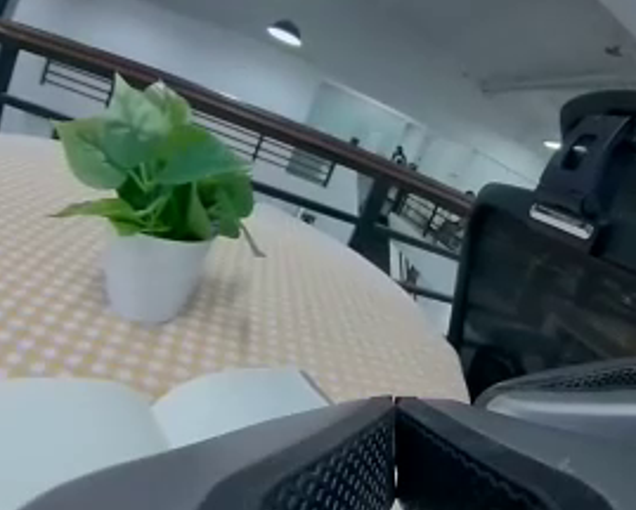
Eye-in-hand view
> Depth of the spot at pixel column 161, row 260 from the viewer? Answer in millimeters. Number only.
313
> How much more distant from the viewpoint is the spot at pixel column 228, row 216 than the spot at pixel column 500, row 393? Answer in millimeters. Number only.
252
> i need the depth for the spot at pixel column 379, row 164
Answer in millimeters. Number only.
1123
> Along the viewing direction, how far away is the spot at pixel column 544, row 407? Answer in millimeters. Number only.
97
> depth from camera for the spot at pixel column 360, row 452
Answer in millimeters. Number only.
84
> Give an estimate of the distance between the spot at pixel column 360, row 452 and the spot at pixel column 379, row 164. Answer in millimeters. Number only.
1110
> What is the distance between the camera and the spot at pixel column 410, row 190? Answer in millimeters. Number only.
1157
> How far are the spot at pixel column 161, row 260 and the spot at pixel column 544, row 407 from each other? Answer in millimeters. Number only.
303
